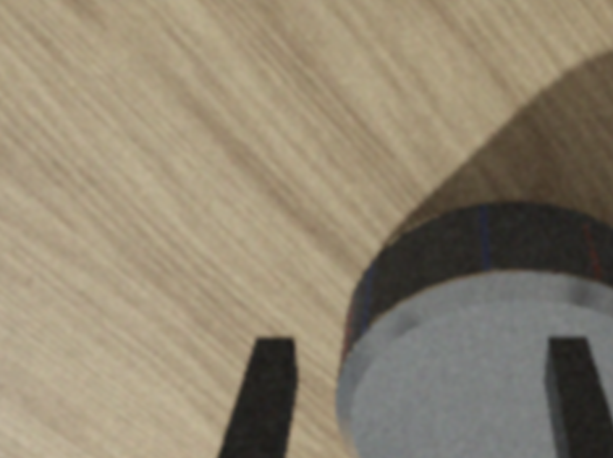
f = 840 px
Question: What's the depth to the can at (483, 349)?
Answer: The depth is 18.3 cm.

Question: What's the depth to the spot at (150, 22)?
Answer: The depth is 18.6 cm.

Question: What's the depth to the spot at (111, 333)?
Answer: The depth is 24.3 cm.

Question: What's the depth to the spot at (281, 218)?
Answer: The depth is 21.2 cm.

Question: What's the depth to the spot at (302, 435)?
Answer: The depth is 25.9 cm.

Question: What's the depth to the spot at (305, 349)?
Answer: The depth is 23.8 cm.

